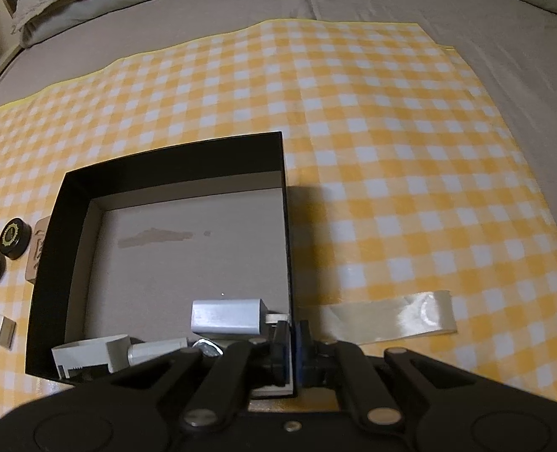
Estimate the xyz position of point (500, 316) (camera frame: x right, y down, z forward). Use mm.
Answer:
(179, 71, 199)

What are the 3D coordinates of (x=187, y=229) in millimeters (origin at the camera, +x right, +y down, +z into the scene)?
(-79, 2, 265)

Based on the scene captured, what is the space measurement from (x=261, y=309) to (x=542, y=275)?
9.87 inches

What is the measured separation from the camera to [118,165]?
236 mm

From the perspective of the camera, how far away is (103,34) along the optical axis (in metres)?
0.54

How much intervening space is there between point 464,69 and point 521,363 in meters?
0.39

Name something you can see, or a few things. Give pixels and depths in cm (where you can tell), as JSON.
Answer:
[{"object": "yellow checked cloth", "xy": [393, 147], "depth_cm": 28.8}, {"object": "black box", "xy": [77, 194], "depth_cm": 24.7}, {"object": "clear tape strip", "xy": [389, 314]}]

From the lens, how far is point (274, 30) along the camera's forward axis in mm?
401

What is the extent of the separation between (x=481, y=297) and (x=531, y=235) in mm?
94

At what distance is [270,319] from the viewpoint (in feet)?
0.66

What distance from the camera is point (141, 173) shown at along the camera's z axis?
248mm

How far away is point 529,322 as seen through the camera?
0.19 meters

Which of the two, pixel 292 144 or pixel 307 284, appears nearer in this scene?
pixel 307 284

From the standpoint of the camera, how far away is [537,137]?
11.21 inches

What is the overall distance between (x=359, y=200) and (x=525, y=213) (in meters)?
0.17

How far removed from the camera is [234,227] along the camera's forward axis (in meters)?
0.26

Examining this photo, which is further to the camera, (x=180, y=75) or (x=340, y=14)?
(x=340, y=14)

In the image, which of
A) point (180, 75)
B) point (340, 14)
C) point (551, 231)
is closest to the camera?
point (551, 231)
